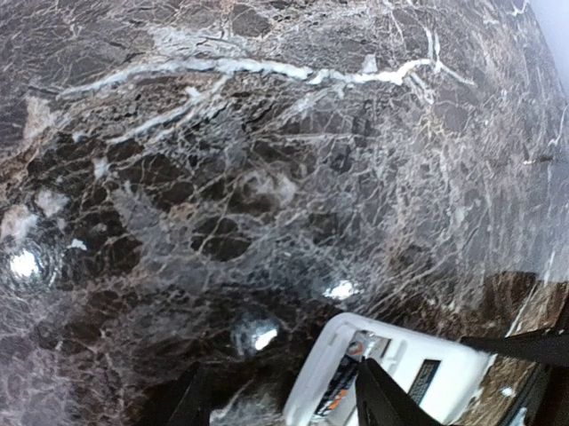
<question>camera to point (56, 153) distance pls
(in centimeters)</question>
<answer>about 7.8 centimeters</answer>
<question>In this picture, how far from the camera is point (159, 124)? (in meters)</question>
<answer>about 0.092 meters</answer>
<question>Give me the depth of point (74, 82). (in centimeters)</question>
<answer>about 7.9 centimeters</answer>
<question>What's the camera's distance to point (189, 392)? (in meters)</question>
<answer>about 0.072 meters</answer>
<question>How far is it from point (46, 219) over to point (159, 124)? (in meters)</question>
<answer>about 0.048 meters</answer>
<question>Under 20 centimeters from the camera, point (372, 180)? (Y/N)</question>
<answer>Y</answer>
